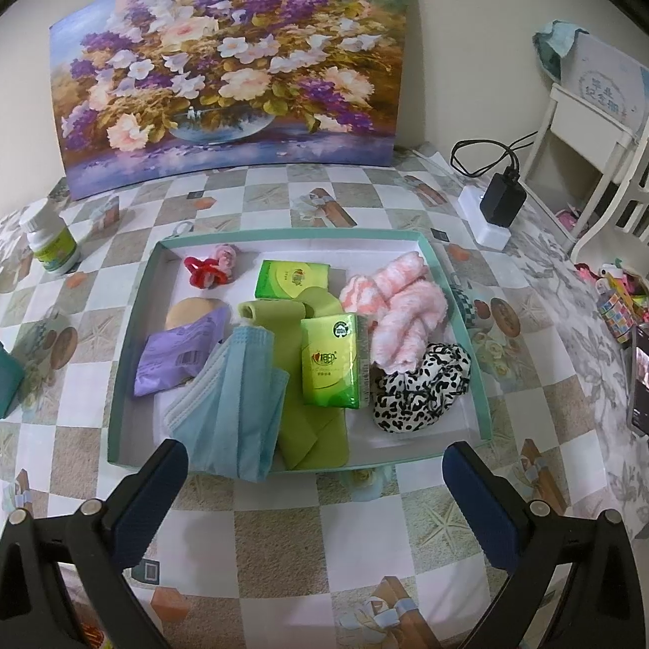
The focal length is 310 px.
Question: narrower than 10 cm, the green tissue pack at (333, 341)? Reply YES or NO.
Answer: YES

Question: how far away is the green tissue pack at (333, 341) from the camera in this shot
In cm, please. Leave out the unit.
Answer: 20.6

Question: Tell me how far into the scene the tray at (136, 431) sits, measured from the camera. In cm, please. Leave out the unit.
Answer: 21.9

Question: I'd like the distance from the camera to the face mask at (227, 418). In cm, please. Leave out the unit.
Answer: 16.3

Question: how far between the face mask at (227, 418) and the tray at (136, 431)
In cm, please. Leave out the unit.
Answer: 11.8

